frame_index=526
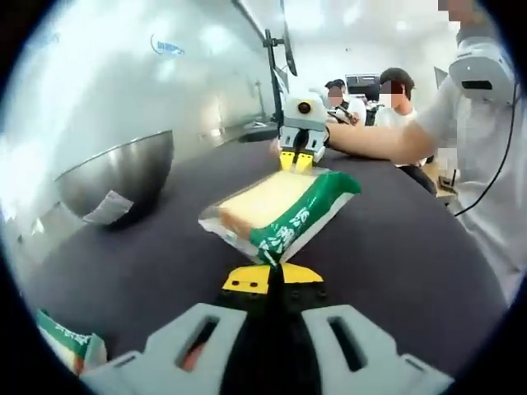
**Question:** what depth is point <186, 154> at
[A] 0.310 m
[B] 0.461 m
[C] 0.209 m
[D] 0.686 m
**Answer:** [D]

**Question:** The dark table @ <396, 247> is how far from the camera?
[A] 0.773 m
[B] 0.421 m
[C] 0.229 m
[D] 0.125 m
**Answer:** [D]

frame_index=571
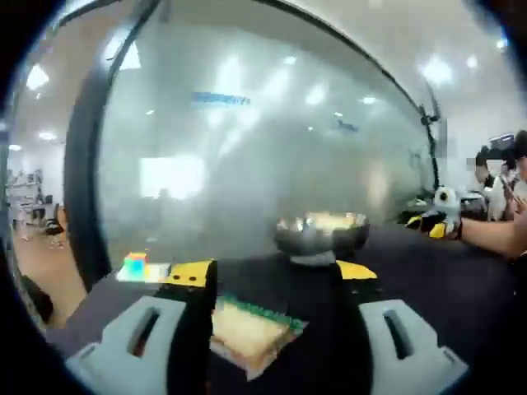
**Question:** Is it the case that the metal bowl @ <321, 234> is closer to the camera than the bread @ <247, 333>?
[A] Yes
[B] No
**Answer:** [B]

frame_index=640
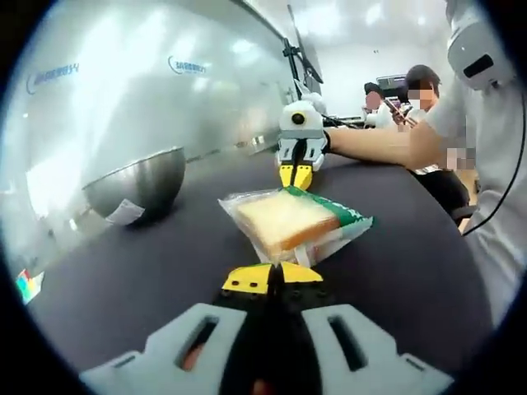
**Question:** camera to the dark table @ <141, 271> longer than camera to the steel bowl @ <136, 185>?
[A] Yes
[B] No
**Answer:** [B]

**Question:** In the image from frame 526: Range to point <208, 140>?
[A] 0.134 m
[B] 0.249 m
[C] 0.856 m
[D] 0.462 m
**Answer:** [C]

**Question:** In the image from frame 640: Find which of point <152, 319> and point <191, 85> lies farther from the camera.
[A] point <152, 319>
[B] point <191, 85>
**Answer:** [B]

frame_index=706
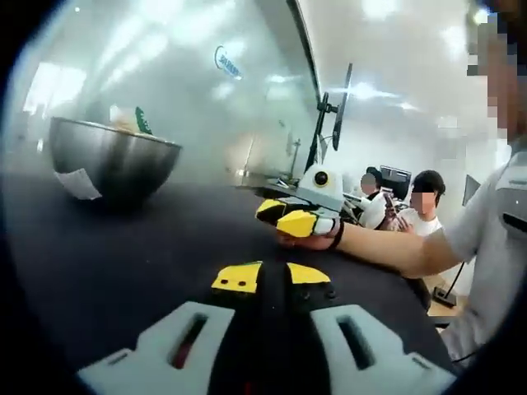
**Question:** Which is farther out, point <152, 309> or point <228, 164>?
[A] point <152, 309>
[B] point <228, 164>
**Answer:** [B]

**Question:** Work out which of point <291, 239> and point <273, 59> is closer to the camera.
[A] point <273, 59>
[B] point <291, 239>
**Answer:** [B]

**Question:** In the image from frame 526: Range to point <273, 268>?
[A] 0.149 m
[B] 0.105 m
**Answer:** [B]

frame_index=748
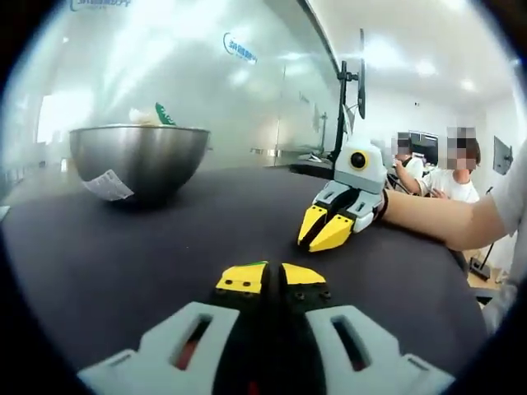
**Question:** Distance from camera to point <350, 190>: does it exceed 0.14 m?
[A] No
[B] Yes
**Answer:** [B]

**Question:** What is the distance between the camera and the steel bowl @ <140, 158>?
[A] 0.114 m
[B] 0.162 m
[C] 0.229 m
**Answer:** [B]

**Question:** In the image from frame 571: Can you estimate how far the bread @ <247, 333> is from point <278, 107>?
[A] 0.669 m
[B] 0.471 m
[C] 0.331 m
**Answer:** [A]

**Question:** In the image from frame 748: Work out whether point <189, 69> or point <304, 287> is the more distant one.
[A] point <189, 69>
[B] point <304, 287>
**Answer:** [A]

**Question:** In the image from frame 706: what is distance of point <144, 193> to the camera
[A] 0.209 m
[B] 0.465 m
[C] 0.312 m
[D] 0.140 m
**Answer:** [A]

